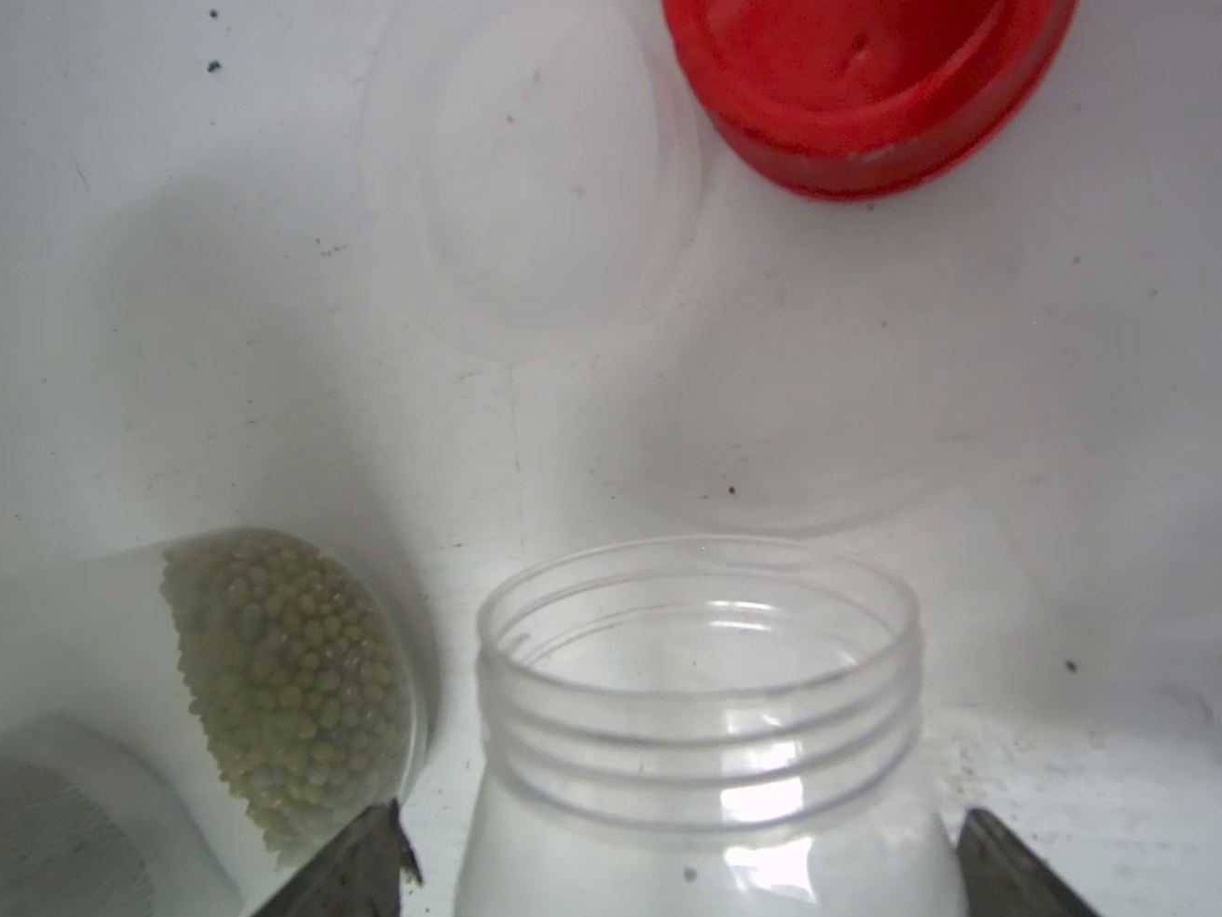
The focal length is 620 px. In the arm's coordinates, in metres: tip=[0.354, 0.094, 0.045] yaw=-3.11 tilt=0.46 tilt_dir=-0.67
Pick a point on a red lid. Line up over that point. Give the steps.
Red lid: at (861, 54)
Spot straight below the gripper: (741, 718)
Offset right in the image ~ 0.018 m
Offset up in the image ~ 0.110 m
Image right, in the arm's axes = (cos(yaw), sin(yaw)) = (cos(-3.11), sin(-3.11)) = (-1.000, -0.032)
Image up, in the arm's axes = (-sin(yaw), cos(yaw)) = (0.032, -1.000)
Move = offset right * image right + offset up * image up = 0.018 * (-1.000, -0.032) + 0.110 * (0.032, -1.000) = (-0.014, -0.111) m
Target = tip + move = (0.354, 0.094) + (-0.014, -0.111) = (0.340, -0.017) m
Distance to move = sqrt((-0.014)**2 + (-0.111)**2) = 0.112 m
Lined up to begin with (within 0.02 m)? 0.112 >= 0.02, so no
